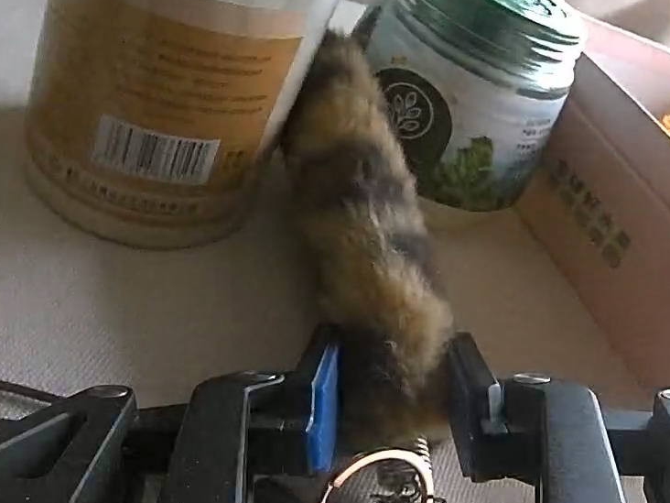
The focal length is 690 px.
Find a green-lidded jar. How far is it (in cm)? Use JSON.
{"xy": [472, 51], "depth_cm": 20.3}
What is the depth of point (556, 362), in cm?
20.9
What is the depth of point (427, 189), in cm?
21.8
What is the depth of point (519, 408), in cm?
9.7
